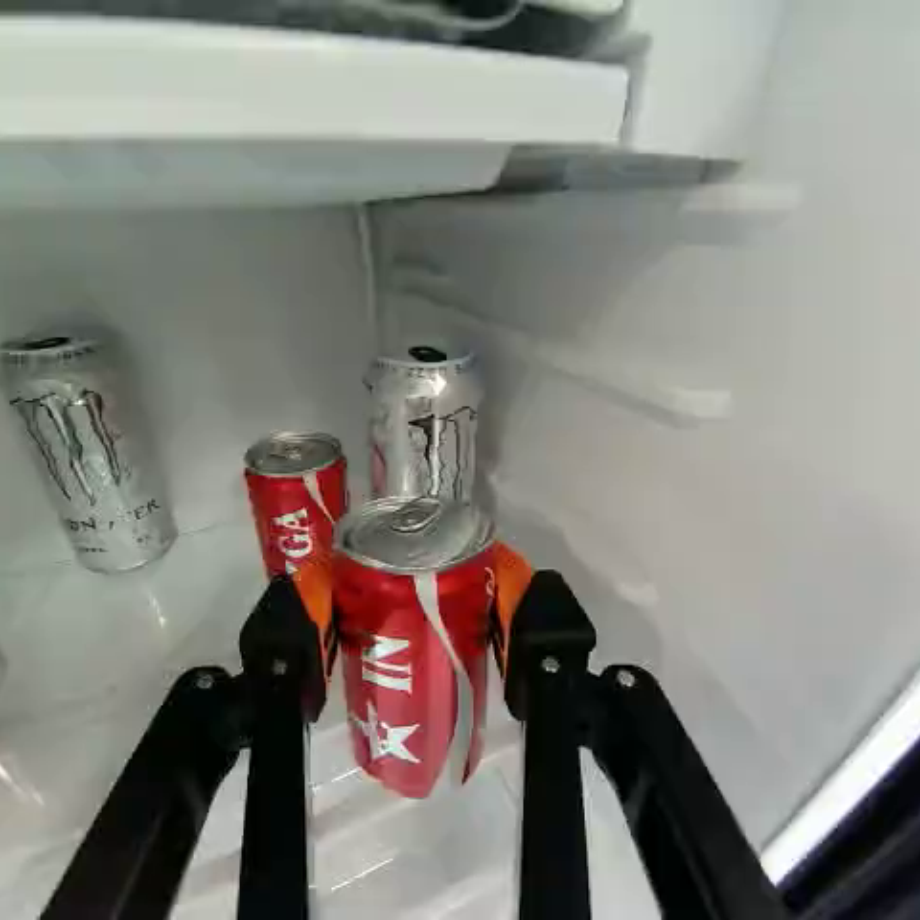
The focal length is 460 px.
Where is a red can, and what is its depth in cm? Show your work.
Location: (292, 470)
Opposite edges: (254, 509), (346, 490)
Apparent size = √((346 - 254)² + (509 - 490)²) = 94 px
Physical size ≈ 5.0 cm
Distance = focal length · physical size / apparent size = 460 · 5.0 / 94 = 24.5 cm
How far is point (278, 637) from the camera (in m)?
0.134
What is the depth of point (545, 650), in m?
0.132
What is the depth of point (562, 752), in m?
0.104
